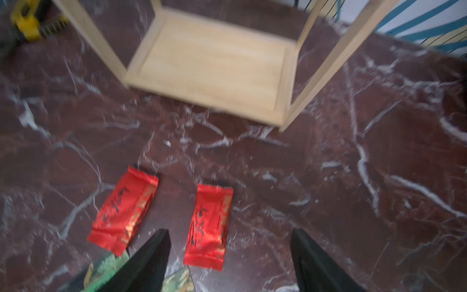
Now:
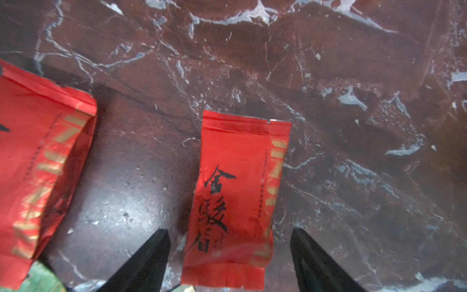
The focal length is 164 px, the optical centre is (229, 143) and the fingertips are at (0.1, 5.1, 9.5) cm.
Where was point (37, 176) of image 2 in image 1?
[136, 208]
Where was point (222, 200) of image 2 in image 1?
[202, 221]
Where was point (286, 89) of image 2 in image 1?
[236, 172]
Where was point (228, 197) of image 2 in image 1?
[204, 219]
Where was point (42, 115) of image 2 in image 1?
[140, 185]
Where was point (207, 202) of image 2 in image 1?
[196, 221]
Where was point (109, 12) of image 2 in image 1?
[166, 145]
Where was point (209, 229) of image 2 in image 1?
[196, 234]
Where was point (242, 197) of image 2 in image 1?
[210, 219]
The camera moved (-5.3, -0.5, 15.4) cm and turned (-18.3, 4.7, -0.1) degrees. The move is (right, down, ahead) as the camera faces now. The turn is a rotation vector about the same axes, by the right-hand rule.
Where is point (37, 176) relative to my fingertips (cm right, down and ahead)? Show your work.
In image 1: (136, 208)
Lens distortion: small
Without the rotation = (136, 208) rotated by (18.3, -4.7, 0.1) degrees = (125, 154)
Shift in x = 125 − 37 = 88 px
Pixels from centre = 125 − 229 = -104 px
Depth = (focal length × move right − pixels from centre × move ahead) ÷ shift = (164 × (-5.3) − (-104) × 15.4) ÷ 88 = (-869.2 − (-1601.6)) ÷ 88 = 732.4 ÷ 88 = 8.3 cm
Right of the camera = (x − centre x) × depth ÷ focal length = (37 − 229) × 8.3 ÷ 164 = -9.7 cm
Down from the camera = (y − centre y) × depth ÷ focal length = (176 − 143) × 8.3 ÷ 164 = 1.7 cm
Offset = (right, down, depth) − fingertips = (-9.7, 1.7, 8.3) − (0.1, 5.1, 9.5) = (-9.8, -3.4, -1.2) cm
Between the fingers? no
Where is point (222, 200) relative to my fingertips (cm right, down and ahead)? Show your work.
In image 1: (202, 221)
Lens distortion: small, but non-square pixels can throw off triangulation
Estimated depth ≈ 9.1 cm
Right of the camera ≈ -0.4 cm
Down from the camera ≈ 2.9 cm
Offset = (right, down, depth) − fingertips = (-0.4, 2.9, 9.1) − (0.1, 5.1, 9.5) = (-0.5, -2.2, -0.4) cm
Between the fingers? no
